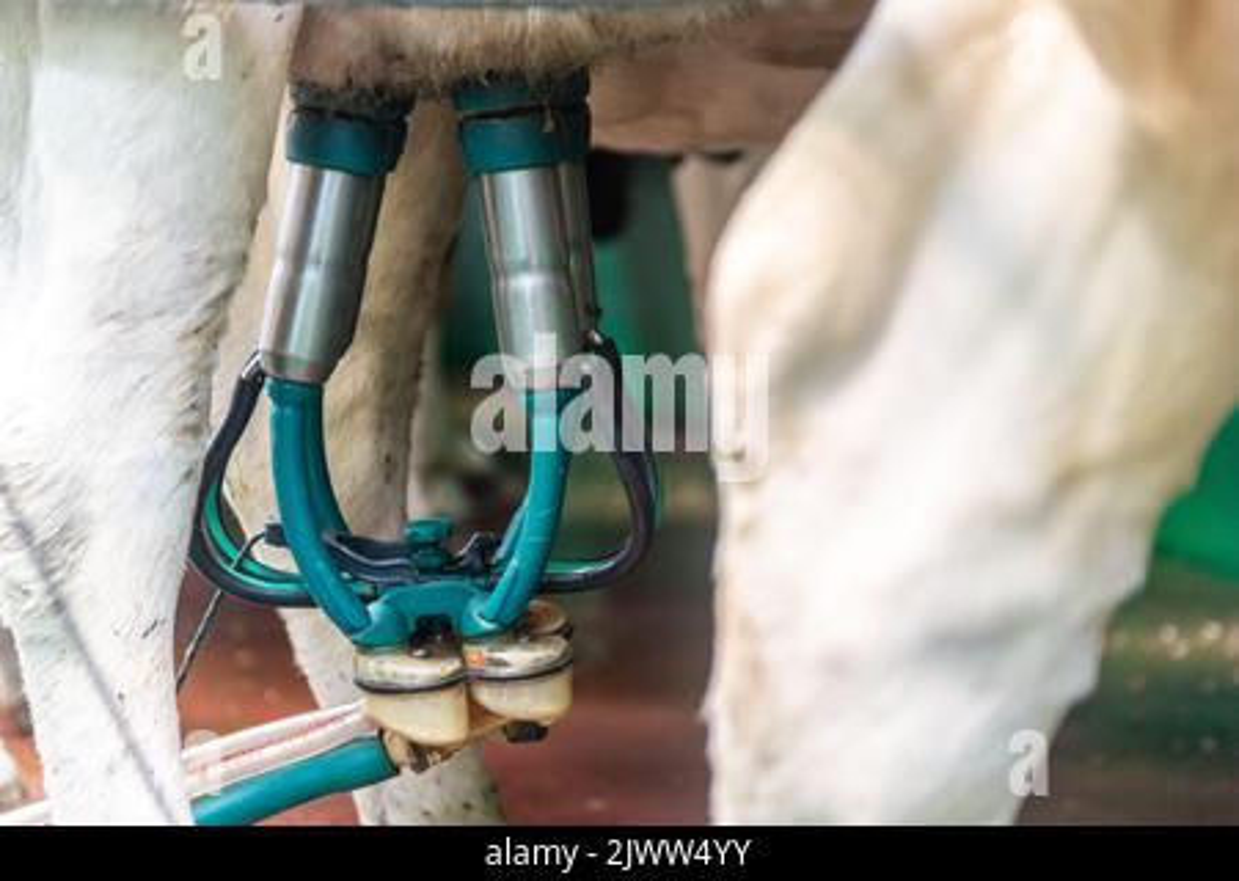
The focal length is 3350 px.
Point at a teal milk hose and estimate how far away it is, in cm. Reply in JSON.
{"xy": [306, 502], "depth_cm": 192.1}
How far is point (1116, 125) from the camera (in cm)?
151.7
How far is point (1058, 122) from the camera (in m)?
1.524
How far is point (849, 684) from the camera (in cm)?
151.5
